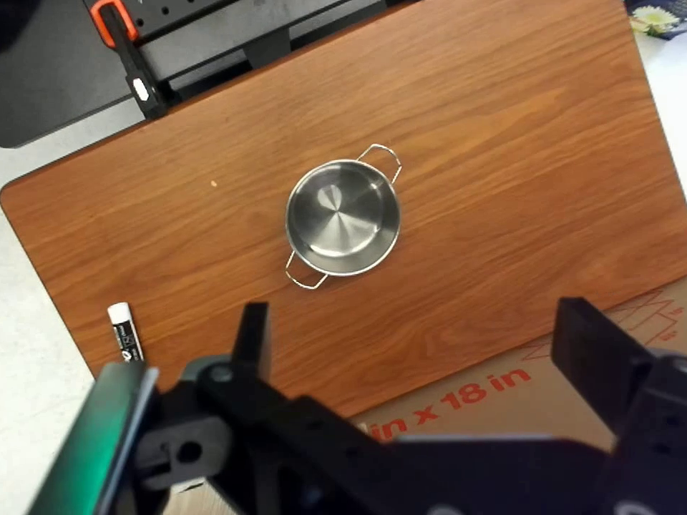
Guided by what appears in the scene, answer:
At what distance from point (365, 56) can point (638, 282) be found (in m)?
0.342

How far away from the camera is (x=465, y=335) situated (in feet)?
1.708

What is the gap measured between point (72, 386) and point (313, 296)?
100.3cm

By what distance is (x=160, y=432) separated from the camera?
0.099 m

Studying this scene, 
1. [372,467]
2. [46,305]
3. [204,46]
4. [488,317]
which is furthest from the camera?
[46,305]

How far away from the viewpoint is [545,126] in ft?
1.603

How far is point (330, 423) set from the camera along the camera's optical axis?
9.0 cm

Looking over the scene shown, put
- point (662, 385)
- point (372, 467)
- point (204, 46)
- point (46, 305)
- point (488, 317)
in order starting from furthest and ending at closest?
point (46, 305) > point (488, 317) > point (204, 46) > point (662, 385) > point (372, 467)

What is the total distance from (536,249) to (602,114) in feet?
0.445

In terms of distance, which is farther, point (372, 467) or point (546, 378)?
point (546, 378)

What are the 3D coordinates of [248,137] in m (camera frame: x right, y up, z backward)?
(-0.086, 0.108, -0.471)

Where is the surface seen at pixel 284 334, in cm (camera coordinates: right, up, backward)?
(-5.7, -7.4, -50.5)

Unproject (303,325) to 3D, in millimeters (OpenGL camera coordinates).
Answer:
(-39, -66, -505)

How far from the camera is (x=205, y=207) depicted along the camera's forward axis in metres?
0.478

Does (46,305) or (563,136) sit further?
(46,305)

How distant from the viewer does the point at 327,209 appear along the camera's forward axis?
465 mm

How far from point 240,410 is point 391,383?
1.445 feet

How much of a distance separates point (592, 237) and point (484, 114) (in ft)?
0.522

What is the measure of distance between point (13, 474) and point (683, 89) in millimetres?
1826

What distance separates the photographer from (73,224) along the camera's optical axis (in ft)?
1.552

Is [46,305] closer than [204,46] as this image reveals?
No

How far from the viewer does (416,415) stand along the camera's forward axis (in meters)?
0.501

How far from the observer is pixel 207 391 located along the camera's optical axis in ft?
0.351
